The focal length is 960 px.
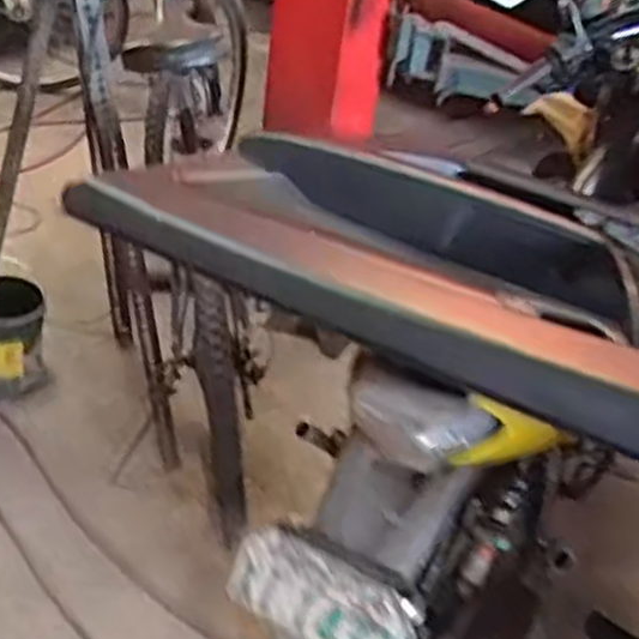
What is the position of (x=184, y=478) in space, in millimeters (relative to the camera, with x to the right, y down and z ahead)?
(-279, 329, 1964)

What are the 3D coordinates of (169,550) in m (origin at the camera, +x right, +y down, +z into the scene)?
(-0.304, 0.470, 1.930)

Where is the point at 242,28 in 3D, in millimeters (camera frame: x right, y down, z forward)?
(-221, -833, 2768)

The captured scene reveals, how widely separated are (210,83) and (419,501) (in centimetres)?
181.1

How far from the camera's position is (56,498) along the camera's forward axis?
190.1 cm

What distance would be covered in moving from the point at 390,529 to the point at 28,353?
127.6cm

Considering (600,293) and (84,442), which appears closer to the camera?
(600,293)

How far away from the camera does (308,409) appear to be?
218.5 cm

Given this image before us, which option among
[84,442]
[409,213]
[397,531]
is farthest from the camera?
[84,442]

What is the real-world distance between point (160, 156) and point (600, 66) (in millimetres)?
1085

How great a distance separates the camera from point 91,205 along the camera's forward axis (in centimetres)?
104.6

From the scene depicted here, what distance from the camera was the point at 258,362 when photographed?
6.001 feet

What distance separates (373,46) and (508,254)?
1.496 m

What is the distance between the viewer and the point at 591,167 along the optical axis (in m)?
1.811

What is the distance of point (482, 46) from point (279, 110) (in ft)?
2.159

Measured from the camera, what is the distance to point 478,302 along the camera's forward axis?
1007 mm

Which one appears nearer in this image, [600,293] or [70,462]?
[600,293]

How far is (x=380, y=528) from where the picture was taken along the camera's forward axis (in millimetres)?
1058

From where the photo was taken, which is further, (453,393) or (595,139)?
(595,139)

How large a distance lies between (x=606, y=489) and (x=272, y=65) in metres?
1.647

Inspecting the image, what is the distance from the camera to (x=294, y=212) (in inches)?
44.16

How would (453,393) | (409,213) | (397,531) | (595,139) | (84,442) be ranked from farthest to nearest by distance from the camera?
(84,442)
(595,139)
(409,213)
(397,531)
(453,393)

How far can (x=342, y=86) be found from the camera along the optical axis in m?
2.590
